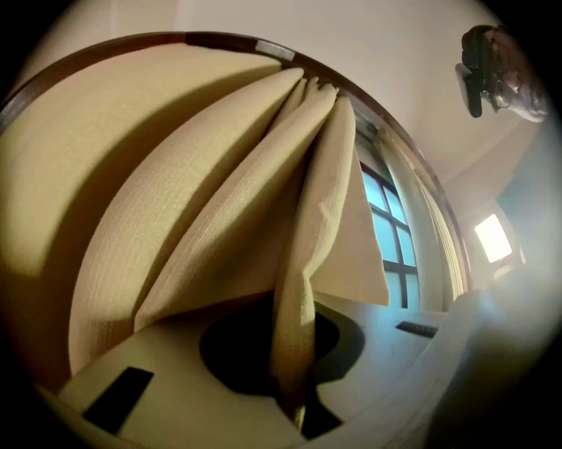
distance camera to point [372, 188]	0.644 m
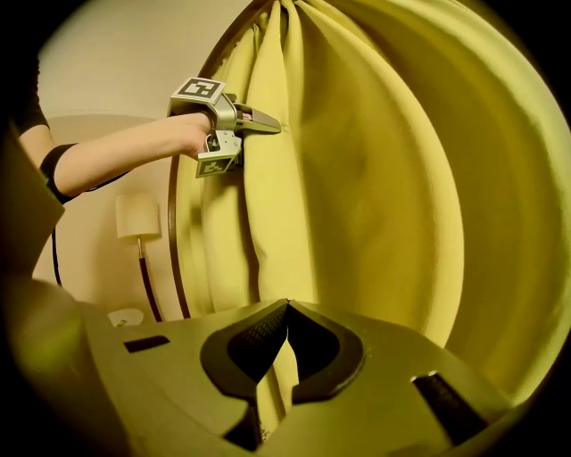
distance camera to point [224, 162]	0.179 m
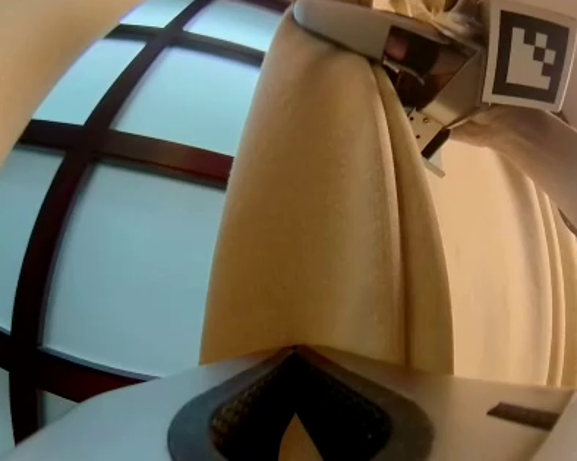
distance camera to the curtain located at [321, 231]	0.118 m
